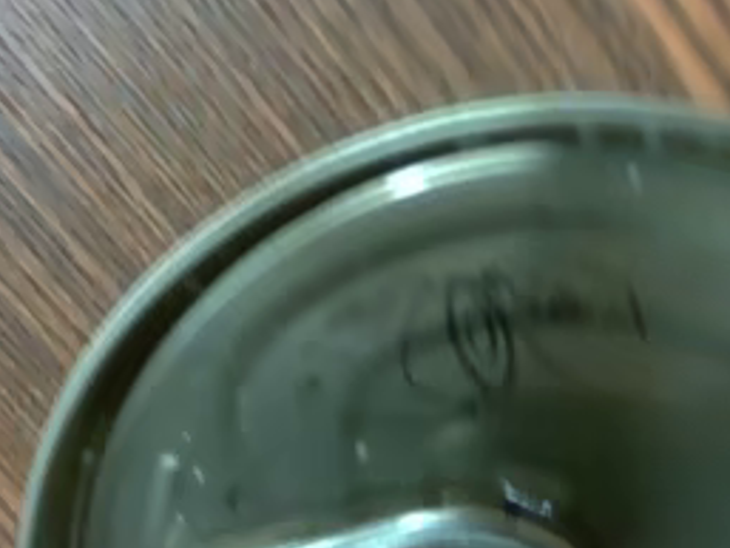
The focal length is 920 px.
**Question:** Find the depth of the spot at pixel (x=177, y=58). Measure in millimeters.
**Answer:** I'd say 88 mm.

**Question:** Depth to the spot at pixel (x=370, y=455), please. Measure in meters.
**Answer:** Roughly 0.076 m.

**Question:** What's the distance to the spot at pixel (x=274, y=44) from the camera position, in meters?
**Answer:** I'd say 0.086 m.

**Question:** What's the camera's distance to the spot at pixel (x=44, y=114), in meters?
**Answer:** 0.091 m or so.

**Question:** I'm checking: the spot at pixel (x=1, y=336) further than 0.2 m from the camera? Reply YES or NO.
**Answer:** NO

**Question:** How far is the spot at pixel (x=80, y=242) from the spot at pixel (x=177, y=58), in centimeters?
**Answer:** Just about 2.1 cm.

